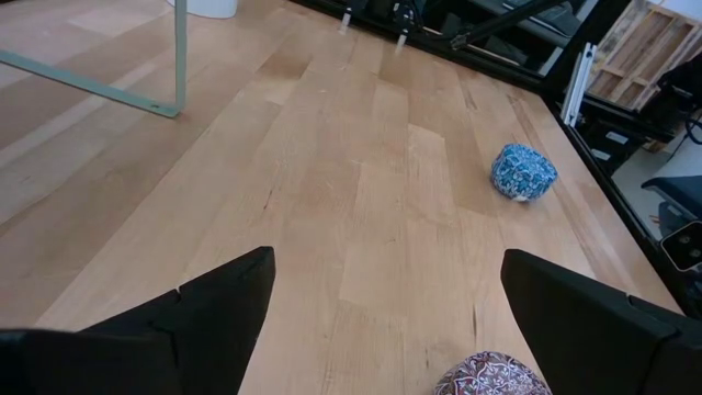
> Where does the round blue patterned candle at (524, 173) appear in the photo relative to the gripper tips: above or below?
In the photo, the round blue patterned candle at (524, 173) is above the gripper tips.
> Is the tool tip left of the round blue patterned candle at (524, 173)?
Yes
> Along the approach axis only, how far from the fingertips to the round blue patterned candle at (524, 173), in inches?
About 10.1 in, forward only.
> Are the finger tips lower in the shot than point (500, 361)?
No.
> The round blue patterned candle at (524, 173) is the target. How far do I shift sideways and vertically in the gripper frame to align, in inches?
Move the gripper 6.5 in to the right and 1.7 in down.
